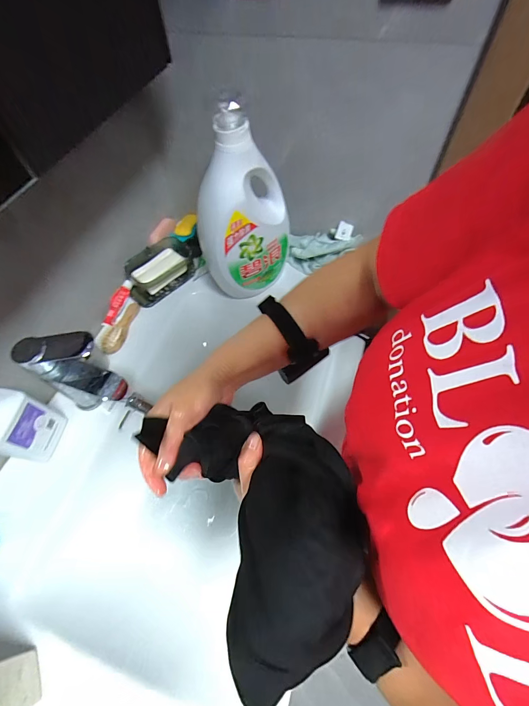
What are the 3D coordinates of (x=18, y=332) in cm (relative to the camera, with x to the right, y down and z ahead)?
(-38.8, -3.2, 49.7)

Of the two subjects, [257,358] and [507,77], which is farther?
[507,77]

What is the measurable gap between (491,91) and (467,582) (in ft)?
1.886

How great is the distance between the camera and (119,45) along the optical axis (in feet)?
1.394

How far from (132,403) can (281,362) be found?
0.245 m

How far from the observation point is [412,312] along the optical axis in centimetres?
23.5

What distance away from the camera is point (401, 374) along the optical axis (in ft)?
0.728

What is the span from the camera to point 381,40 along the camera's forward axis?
424mm

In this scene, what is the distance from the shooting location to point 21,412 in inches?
17.52

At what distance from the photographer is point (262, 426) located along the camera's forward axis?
0.315 meters

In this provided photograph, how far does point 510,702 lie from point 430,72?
25.95 inches

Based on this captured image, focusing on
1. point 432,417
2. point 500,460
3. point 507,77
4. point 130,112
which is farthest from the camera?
point 130,112

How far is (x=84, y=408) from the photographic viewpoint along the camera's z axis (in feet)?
1.833

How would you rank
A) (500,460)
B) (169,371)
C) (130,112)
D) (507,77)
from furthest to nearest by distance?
(169,371)
(130,112)
(507,77)
(500,460)

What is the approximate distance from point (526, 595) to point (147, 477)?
0.282 metres

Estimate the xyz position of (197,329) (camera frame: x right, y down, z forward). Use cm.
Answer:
(-15.2, -5.4, 71.9)

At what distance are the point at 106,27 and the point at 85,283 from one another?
0.384 meters

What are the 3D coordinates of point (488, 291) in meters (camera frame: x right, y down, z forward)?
(0.128, -0.035, 0.180)

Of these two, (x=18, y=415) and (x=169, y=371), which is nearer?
(x=18, y=415)

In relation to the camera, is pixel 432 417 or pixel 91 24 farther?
pixel 91 24

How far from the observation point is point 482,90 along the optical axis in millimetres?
424

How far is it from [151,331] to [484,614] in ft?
2.147

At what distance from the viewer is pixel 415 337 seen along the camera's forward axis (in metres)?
0.223
